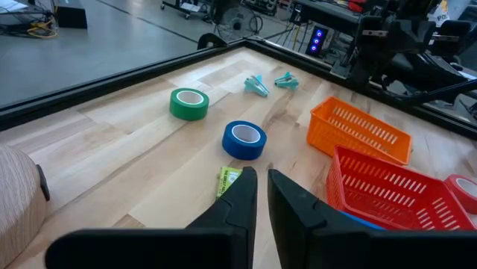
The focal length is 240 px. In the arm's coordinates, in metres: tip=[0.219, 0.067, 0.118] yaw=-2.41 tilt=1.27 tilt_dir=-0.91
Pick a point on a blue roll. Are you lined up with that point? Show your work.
Blue roll: pixel (244, 140)
Spot straight below the gripper: below the picture
Offset right in the picture ≈ 0.025 m
Offset up in the picture ≈ 0.202 m
Picture right, in the arm's axes = (cos(yaw), sin(yaw)) = (cos(-2.41), sin(-2.41)) = (-0.744, -0.668)
Picture up, in the arm's axes = (-sin(yaw), cos(yaw)) = (0.668, -0.744)
Move = offset right · picture right + offset up · picture up = 0.025 · (-0.744, -0.668) + 0.202 · (0.668, -0.744) = (0.116, -0.167) m
New position = tip + move = (0.219, 0.067) + (0.116, -0.167) = (0.335, -0.100) m
Length of the move = √(0.116² + (-0.167)²) = 0.203 m
Lined up (within 0.02 m)? 0.203 ≥ 0.02, so no
